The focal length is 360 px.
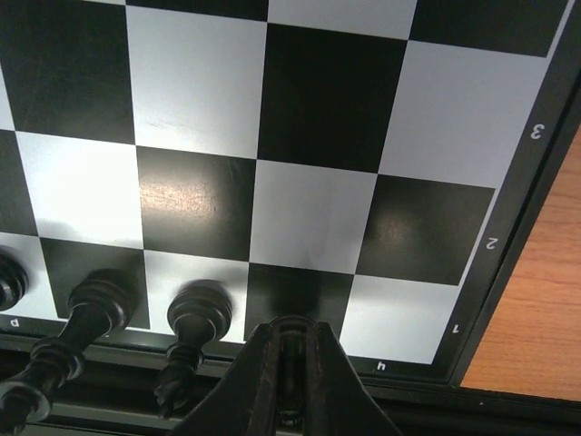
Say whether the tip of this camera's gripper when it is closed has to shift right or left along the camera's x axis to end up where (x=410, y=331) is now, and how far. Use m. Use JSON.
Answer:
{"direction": "right", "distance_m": 0.038}

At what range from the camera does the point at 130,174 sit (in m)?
0.095

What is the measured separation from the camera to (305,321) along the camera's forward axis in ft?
0.342

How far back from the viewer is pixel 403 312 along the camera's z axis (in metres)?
0.111

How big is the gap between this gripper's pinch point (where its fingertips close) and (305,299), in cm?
1.8

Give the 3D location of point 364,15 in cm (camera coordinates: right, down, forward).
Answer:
(1.6, -4.4, 7.7)

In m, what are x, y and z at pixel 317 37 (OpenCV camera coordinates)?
(0.006, -0.040, 0.079)

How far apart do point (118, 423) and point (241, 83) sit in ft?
0.564

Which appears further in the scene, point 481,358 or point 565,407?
point 565,407

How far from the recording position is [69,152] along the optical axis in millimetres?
93

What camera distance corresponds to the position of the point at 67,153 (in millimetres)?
93

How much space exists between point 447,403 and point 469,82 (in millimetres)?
160

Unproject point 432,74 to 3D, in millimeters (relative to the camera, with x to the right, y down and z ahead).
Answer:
(33, -33, 81)

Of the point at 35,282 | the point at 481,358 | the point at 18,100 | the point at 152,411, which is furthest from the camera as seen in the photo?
the point at 152,411

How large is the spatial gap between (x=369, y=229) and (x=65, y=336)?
87 millimetres

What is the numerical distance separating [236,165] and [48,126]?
0.049 metres

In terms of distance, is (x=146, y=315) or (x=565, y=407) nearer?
(x=146, y=315)

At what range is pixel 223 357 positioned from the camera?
0.404 feet

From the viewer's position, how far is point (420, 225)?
98 millimetres

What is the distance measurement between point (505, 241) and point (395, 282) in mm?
32

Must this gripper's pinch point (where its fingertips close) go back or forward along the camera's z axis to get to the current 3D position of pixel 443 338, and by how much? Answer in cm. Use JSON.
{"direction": "forward", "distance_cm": 2.0}

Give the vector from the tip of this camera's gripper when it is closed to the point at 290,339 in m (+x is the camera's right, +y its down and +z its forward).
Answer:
(-0.001, 0.000, 0.003)

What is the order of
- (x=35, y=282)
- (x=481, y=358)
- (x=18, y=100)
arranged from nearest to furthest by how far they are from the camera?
1. (x=18, y=100)
2. (x=35, y=282)
3. (x=481, y=358)

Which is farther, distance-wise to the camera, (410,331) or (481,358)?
(481,358)

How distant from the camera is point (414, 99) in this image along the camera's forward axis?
3.30 inches

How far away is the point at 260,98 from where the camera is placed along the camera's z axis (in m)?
0.085
